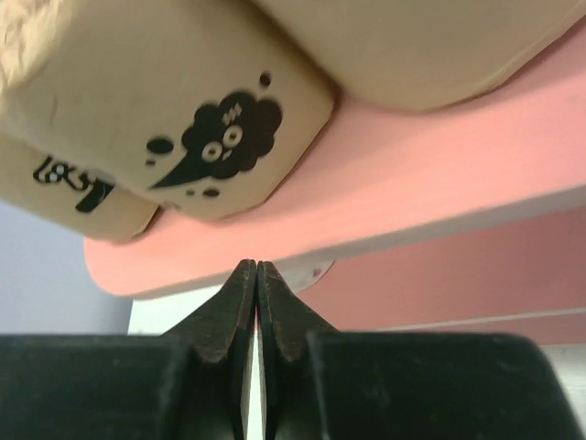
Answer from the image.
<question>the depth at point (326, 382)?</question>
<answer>32 mm.</answer>
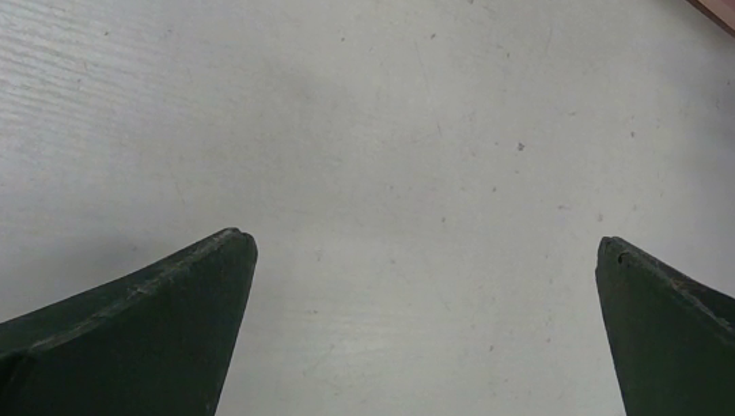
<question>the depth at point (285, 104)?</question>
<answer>247 mm.</answer>
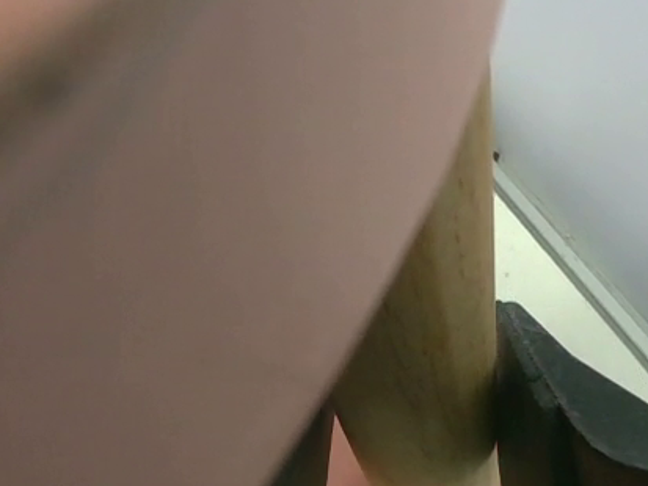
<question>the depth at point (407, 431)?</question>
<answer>113 mm.</answer>
